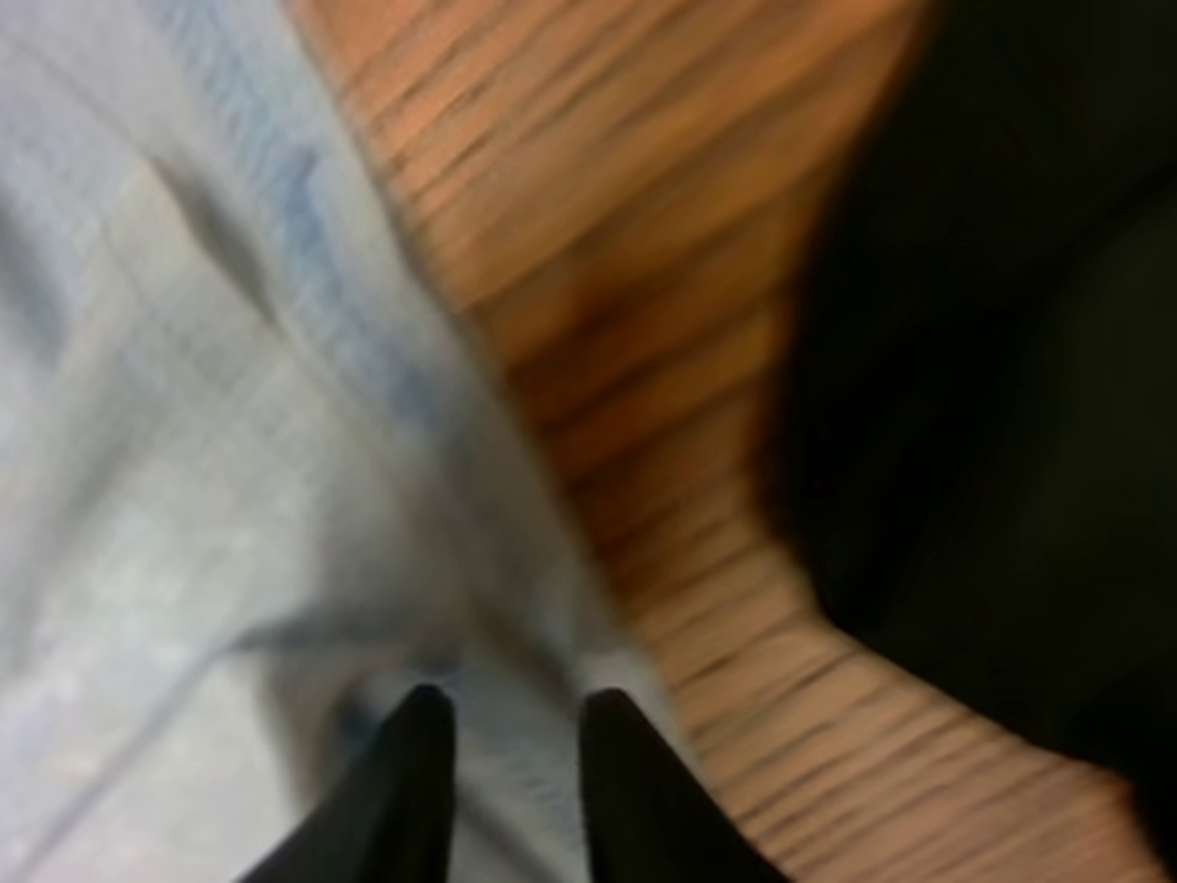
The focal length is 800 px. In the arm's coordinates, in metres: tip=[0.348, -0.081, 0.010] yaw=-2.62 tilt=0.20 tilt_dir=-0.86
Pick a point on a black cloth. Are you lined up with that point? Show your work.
Black cloth: at (1065, 369)
Where the gripper would land: (519, 655)
Gap right in the image ~ 0.062 m
Gap up in the image ~ 0.044 m
Image right, in the arm's axes = (cos(yaw), sin(yaw)) = (cos(-2.62), sin(-2.62)) = (-0.867, -0.498)
Image up, in the arm's axes = (-sin(yaw), cos(yaw)) = (0.498, -0.867)
Move = gap right * image right + gap up * image up = 0.062 * (-0.867, -0.498) + 0.044 * (0.498, -0.867) = (-0.032, -0.069) m
Goal = tip + move = (0.348, -0.081) + (-0.032, -0.069) = (0.316, -0.150) m
Length of the move = sqrt((-0.032)**2 + (-0.069)**2) = 0.076 m
Lined up (within 0.02 m)? 0.076 >= 0.02, so no
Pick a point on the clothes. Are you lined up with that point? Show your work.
Clothes: at (30, 442)
Where the gripper would land: (519, 655)
Gap right in the image ~ -0.069 m
Gap up in the image ~ 0.029 m
Image right, in the arm's axes = (cos(yaw), sin(yaw)) = (cos(-2.62), sin(-2.62)) = (-0.867, -0.498)
Image up, in the arm's axes = (-sin(yaw), cos(yaw)) = (0.498, -0.867)
Move = gap right * image right + gap up * image up = -0.069 * (-0.867, -0.498) + 0.029 * (0.498, -0.867) = (0.074, 0.009) m
Goal = tip + move = (0.348, -0.081) + (0.074, 0.009) = (0.422, -0.072) m
Length of the move = sqrt(0.074**2 + 0.009**2) = 0.075 m
Lined up (within 0.02 m)? 0.075 >= 0.02, so no
